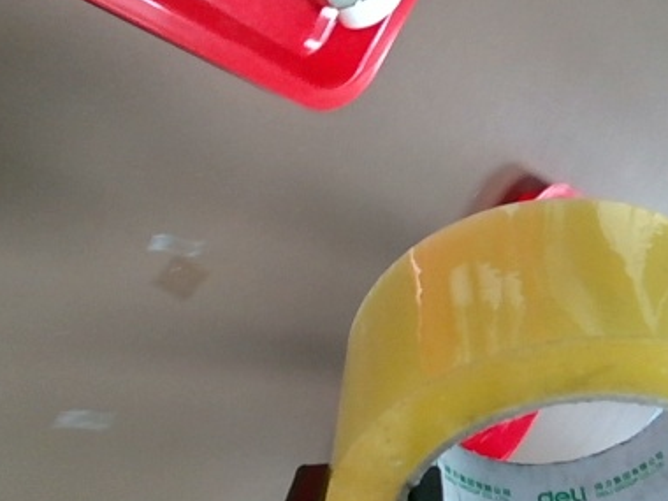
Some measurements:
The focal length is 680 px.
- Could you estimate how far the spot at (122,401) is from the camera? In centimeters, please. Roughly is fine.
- 46 centimeters
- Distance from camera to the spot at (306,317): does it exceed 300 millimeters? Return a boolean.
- true
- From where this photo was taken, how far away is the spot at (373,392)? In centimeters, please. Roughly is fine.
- 13 centimeters
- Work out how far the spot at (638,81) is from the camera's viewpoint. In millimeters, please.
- 625 millimeters
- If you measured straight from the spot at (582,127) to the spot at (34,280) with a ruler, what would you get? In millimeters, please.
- 466 millimeters
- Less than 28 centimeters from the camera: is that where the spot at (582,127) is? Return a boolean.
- false
